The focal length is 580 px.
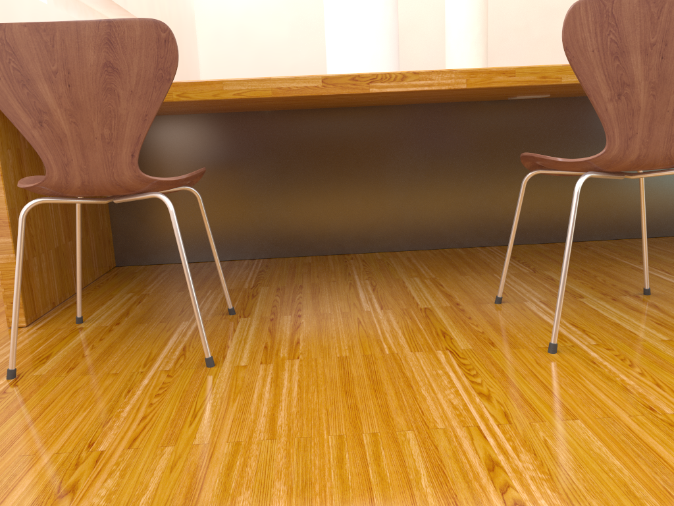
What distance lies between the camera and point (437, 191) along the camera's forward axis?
2.25 m

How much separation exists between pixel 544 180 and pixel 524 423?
153cm

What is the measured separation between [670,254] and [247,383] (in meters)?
1.62

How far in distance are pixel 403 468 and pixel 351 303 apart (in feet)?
2.70

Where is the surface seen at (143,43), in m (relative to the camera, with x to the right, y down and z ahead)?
(-0.36, -0.39, 1.09)

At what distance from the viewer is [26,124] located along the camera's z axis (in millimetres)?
1130

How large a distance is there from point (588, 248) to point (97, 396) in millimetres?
1786

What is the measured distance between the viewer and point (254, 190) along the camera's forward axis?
222cm

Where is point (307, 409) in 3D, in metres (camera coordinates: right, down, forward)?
(-0.05, 0.27, 1.01)

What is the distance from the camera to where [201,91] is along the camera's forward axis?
1.44 meters

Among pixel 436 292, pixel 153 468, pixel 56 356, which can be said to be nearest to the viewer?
pixel 153 468

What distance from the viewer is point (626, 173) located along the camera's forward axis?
1.28 meters

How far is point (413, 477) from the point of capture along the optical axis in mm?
793

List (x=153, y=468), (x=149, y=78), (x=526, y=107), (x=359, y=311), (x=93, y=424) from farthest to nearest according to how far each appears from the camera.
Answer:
(x=526, y=107)
(x=359, y=311)
(x=149, y=78)
(x=93, y=424)
(x=153, y=468)

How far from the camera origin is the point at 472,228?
228cm

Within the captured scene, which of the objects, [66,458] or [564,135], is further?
[564,135]

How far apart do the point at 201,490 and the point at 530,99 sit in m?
1.90

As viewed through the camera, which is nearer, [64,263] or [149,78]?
[149,78]

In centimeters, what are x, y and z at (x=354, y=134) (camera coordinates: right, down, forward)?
(7, -44, 219)

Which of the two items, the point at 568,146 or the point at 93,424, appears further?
the point at 568,146

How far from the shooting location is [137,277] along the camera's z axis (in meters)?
2.06

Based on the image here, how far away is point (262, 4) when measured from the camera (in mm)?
7293

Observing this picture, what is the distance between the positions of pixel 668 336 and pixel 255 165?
58.1 inches
